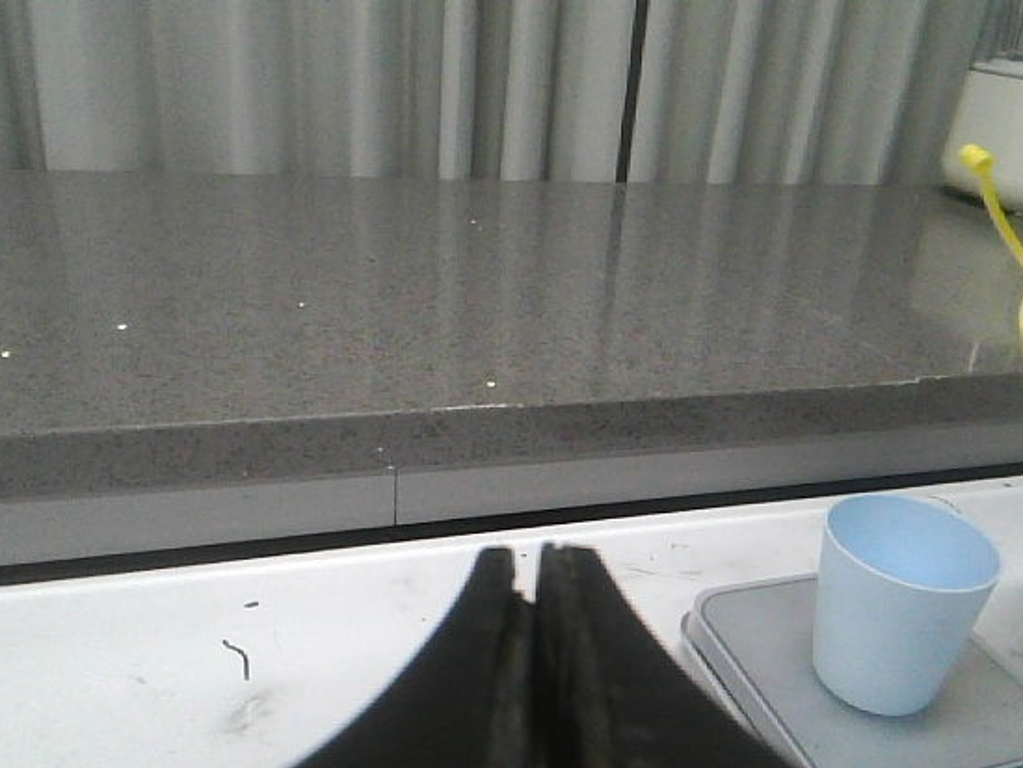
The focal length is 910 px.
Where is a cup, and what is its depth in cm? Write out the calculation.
Location: (890, 655)
Edges: (890, 714), (919, 498)
Size in pixels = sqrt((919 - 890)**2 + (714 - 498)**2) = 218 px
Real size ~ 10.1 cm
Distance = focal length * real size / size in pixels = 910 * 10.1 / 218 = 42.2 cm
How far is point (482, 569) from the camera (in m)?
0.124
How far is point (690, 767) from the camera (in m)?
0.071
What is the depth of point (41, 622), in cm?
50.6
